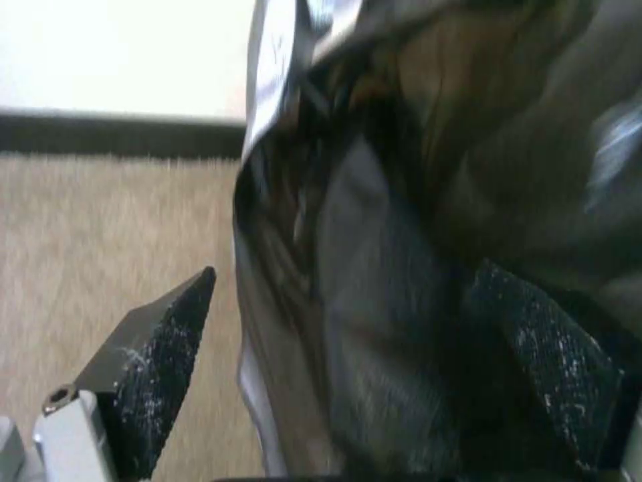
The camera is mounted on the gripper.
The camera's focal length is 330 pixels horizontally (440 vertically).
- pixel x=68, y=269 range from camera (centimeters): 38.5
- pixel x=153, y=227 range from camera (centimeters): 42.9
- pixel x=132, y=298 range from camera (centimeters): 38.7
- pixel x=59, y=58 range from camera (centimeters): 37.1
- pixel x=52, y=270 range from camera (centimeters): 38.1
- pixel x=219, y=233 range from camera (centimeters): 44.5
